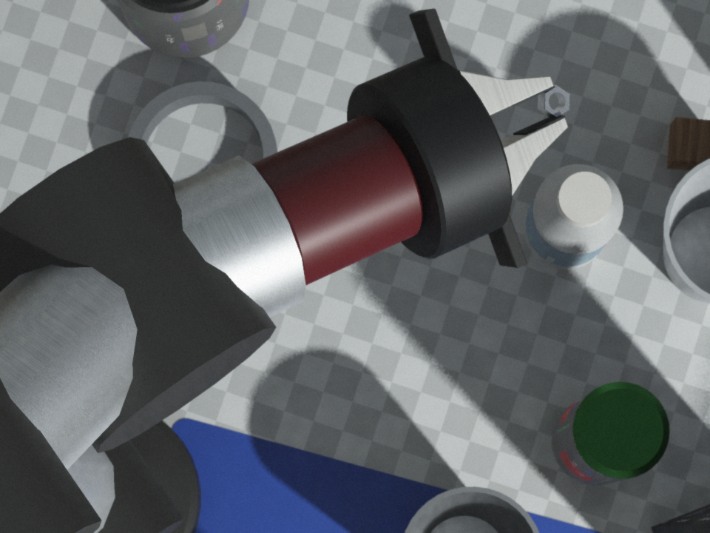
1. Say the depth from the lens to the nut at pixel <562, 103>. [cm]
93.2 cm
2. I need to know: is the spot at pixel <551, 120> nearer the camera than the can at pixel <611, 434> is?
yes
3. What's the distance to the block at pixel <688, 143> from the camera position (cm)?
124.2 cm
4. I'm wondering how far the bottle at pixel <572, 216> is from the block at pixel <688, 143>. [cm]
13.1 cm
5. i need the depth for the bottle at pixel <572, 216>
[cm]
114.9 cm
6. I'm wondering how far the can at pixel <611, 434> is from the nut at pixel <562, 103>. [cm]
24.9 cm
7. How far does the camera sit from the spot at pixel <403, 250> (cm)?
126.1 cm
